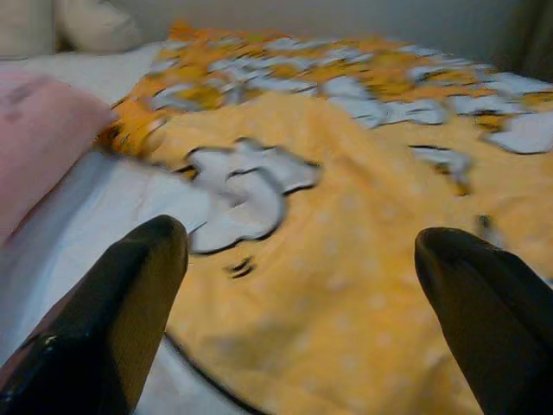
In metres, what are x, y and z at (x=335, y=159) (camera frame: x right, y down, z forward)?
(0.054, -0.043, 0.317)

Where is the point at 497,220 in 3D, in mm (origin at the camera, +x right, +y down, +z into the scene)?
(187, 11, 297)

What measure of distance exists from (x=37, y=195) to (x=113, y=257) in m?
0.31

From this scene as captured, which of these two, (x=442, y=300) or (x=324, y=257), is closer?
(x=442, y=300)

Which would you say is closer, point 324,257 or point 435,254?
point 435,254

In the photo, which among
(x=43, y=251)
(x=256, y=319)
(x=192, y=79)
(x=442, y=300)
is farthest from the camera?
(x=192, y=79)

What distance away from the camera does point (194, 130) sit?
1.448 ft

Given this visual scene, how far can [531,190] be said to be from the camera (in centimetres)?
33.8

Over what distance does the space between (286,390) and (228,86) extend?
627 mm

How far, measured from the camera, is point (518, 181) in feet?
1.21

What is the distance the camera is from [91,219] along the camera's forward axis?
0.35m

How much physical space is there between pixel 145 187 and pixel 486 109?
1.732 feet

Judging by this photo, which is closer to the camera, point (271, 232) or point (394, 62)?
point (271, 232)

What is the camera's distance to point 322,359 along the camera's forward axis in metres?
0.22

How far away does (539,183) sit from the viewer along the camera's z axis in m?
0.35

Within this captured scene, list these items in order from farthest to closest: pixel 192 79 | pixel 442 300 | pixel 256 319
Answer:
pixel 192 79
pixel 256 319
pixel 442 300

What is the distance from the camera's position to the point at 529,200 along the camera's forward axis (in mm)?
318

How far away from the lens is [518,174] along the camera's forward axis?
1.270 ft

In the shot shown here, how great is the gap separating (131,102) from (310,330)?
516 millimetres

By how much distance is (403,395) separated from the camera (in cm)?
21.2

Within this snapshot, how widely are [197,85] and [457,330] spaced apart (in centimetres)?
71.8

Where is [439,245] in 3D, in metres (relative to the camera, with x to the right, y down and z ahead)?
(0.042, 0.010, 0.091)

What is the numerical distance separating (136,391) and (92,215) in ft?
1.08
